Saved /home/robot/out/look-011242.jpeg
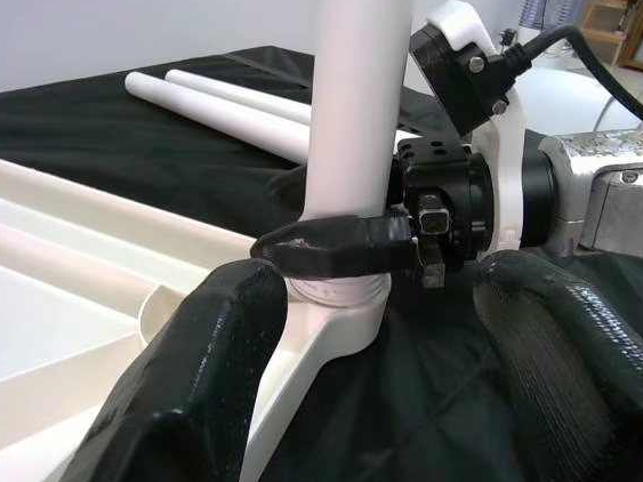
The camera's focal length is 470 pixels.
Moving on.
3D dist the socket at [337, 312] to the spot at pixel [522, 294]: 145 mm.
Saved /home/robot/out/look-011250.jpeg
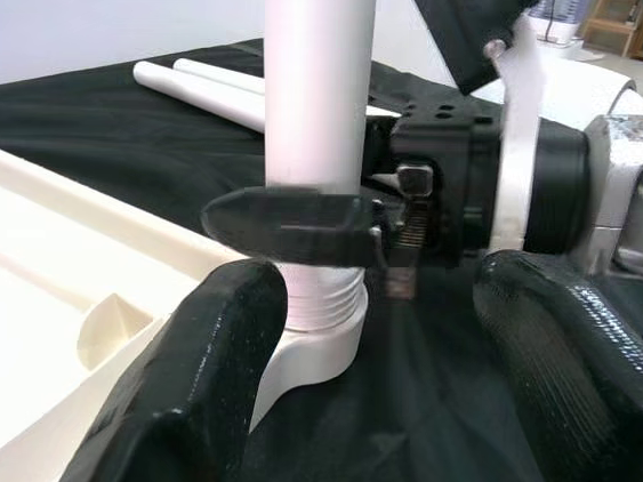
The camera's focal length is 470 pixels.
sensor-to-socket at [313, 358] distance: 207 mm.
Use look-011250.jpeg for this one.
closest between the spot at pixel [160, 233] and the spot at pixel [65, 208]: The spot at pixel [160, 233].
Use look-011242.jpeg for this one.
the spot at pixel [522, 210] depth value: 195 mm.
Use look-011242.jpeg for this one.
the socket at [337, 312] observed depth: 219 mm.
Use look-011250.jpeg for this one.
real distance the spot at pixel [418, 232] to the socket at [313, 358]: 87 mm.
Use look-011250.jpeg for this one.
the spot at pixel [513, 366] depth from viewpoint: 80 mm.
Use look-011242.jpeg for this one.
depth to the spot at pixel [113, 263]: 257 mm.
